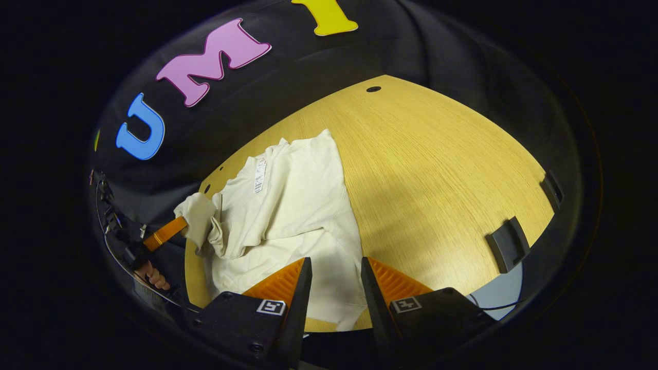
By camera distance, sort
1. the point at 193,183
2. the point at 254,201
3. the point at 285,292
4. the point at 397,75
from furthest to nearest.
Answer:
the point at 193,183, the point at 397,75, the point at 254,201, the point at 285,292

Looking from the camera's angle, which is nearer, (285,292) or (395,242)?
(285,292)

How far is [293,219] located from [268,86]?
1.711 feet

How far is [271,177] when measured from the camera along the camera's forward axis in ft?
1.124

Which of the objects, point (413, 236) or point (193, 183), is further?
point (193, 183)

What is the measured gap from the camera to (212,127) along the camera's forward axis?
1.564 ft

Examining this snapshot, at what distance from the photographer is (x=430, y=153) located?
0.245m

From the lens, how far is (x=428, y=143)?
258 mm

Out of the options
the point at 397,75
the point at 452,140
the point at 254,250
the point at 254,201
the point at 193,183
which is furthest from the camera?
the point at 193,183

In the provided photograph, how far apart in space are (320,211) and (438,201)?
18.6 cm

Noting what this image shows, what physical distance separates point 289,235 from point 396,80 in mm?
672

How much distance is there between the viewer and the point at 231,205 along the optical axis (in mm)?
414

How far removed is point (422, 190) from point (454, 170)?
0.072 m

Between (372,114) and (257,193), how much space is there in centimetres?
37.8

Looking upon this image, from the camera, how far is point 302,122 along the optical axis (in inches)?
20.20

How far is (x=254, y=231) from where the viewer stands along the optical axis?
0.277 m

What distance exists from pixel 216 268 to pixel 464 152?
0.613m

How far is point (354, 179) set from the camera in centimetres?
28.9

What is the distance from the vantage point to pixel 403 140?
0.289 metres

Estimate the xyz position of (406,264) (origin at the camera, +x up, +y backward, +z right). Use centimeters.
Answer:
(-10.9, -17.4, 9.8)

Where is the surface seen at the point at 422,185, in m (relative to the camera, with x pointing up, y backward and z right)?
(0.006, -0.223, 0.142)

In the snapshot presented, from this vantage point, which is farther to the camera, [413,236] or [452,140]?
[452,140]

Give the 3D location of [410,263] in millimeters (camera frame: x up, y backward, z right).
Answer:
(-107, -172, 103)
